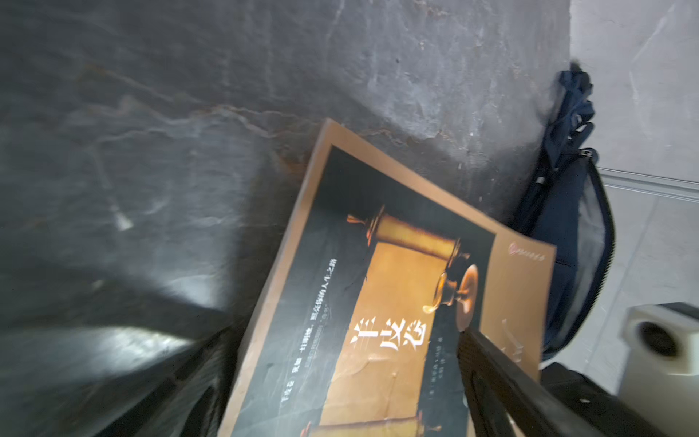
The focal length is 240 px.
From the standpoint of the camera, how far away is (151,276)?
71mm

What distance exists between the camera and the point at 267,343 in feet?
0.268

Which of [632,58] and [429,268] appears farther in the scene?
[632,58]

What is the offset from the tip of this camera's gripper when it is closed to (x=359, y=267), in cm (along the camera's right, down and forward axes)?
(0.5, -2.9, 0.6)

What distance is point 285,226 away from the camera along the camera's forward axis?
97mm

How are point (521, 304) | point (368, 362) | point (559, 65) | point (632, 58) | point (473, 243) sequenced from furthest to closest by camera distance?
point (632, 58) → point (559, 65) → point (521, 304) → point (473, 243) → point (368, 362)

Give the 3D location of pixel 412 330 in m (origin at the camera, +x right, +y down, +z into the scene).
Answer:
(0.032, 0.057, 0.122)

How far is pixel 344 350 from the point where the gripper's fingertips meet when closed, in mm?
7

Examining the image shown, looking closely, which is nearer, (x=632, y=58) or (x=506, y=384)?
(x=506, y=384)

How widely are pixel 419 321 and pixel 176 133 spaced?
4.91 inches

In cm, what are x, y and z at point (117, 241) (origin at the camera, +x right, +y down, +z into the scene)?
(-6.1, 0.8, 6.4)

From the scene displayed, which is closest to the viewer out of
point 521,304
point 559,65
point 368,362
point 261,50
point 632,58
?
point 261,50

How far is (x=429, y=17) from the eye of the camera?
0.396 ft

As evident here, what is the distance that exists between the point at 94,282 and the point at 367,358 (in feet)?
0.317

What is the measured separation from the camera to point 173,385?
6.7cm

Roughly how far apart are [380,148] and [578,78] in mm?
443

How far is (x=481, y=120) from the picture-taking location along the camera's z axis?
192 mm

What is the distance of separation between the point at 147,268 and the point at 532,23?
0.307 meters

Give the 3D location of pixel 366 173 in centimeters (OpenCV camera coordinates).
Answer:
(0.7, -1.3, 9.9)

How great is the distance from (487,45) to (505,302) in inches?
6.58

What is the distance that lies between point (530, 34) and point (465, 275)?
0.212 metres

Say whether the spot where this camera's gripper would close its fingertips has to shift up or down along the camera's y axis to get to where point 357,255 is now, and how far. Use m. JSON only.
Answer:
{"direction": "up", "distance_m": 0.033}

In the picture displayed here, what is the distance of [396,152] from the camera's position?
13.2 cm

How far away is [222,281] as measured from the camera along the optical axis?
8.6 centimetres

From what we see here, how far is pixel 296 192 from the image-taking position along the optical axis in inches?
3.79

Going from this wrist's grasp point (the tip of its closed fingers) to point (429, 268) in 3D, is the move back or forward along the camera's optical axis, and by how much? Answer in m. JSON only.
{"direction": "forward", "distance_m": 0.031}

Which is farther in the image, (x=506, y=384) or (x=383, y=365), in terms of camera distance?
(x=383, y=365)
